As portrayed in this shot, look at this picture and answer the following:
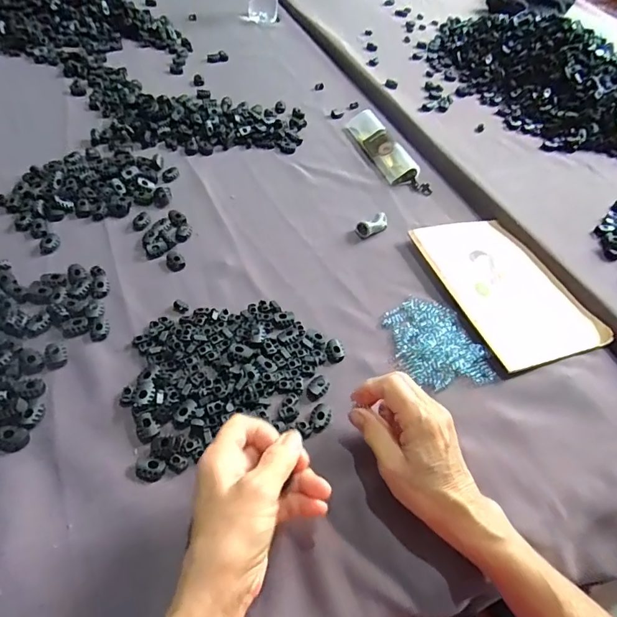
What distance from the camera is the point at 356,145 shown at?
0.683 meters

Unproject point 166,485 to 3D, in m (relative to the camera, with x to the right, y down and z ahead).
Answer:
(-0.109, 0.136, 0.341)

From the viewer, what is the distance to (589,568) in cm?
38.4

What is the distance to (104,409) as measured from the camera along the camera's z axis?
1.223 feet

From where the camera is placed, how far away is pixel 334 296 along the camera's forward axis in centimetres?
48.5

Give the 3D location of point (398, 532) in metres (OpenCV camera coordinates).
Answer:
(0.073, 0.183, 0.362)

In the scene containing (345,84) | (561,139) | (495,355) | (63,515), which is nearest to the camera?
(63,515)

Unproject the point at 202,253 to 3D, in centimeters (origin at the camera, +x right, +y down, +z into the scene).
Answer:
(-12.0, -6.2, 50.0)

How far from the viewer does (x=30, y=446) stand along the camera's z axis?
34.5 cm

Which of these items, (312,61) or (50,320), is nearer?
(50,320)

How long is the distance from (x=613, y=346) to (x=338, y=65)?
2.231 feet

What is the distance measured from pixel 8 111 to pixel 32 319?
1.306 ft

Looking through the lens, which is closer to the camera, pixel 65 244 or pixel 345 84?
pixel 65 244

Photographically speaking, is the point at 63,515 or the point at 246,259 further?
the point at 246,259

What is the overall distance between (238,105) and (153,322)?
441mm

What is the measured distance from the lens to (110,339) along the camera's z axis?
0.413m

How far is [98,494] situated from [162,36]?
0.824m

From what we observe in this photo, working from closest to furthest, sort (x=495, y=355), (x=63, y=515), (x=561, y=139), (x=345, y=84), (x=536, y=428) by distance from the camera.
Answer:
(x=63, y=515) < (x=536, y=428) < (x=495, y=355) < (x=561, y=139) < (x=345, y=84)

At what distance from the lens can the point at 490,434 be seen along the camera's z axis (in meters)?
0.398

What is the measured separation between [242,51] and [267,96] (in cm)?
18.3

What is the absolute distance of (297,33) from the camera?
3.078ft

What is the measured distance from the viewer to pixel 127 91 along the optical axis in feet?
2.255

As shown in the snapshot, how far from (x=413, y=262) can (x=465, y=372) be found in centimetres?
15.5
